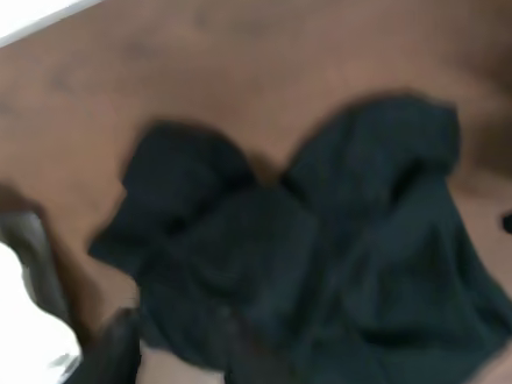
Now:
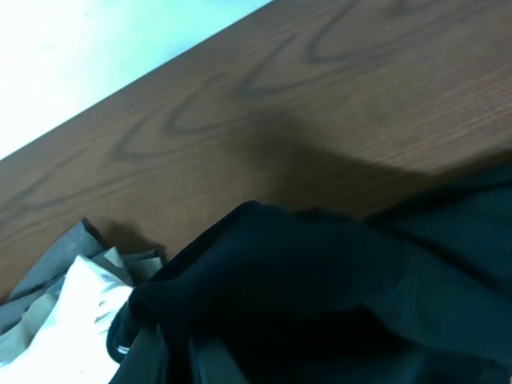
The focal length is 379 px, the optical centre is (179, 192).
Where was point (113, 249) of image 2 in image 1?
out of view
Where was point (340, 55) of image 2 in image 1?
[226, 27]
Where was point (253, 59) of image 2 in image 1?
[145, 21]
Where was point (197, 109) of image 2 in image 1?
[86, 66]
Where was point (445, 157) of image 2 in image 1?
[305, 130]
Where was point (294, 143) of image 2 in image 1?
[178, 108]
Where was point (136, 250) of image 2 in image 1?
[13, 208]
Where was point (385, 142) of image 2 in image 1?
[258, 113]
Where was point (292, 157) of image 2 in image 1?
[175, 121]
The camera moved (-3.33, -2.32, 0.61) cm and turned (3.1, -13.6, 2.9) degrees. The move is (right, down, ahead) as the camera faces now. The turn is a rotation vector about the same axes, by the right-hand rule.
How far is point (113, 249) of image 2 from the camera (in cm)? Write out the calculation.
Same point in image 1: out of view, so can't triangulate
Depth by eye ≈ 43.7 cm
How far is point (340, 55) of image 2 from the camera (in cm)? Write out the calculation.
Same point in image 1: (226, 27)
Lens distortion: small
With the camera's turn undone = (226, 27) rotated by (-3.1, 13.6, -2.9) degrees = (311, 38)
Shift in x = 311 − 340 = -29 px
Pixels from centre = 311 − 179 = 132 px
Depth = (focal length × move right − pixels from centre × move ahead) / shift = (379 × (-3.33) − 132 × 0.61) / (-29) = (-1262.07 − 80.52) / (-29) = -1342.59 / (-29) = 46.3 cm
